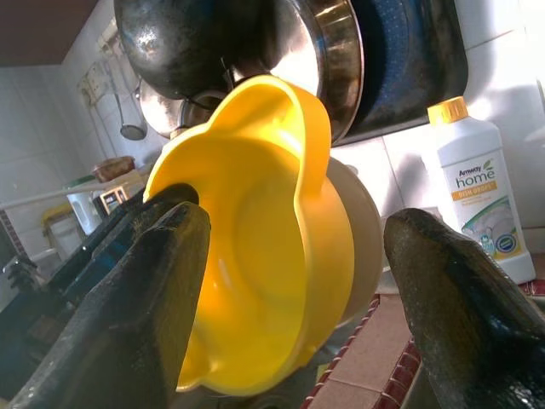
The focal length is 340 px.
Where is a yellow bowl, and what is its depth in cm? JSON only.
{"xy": [249, 277], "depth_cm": 18.2}
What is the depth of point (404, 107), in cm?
45.0
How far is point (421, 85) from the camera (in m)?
0.427
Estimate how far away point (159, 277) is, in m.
0.064
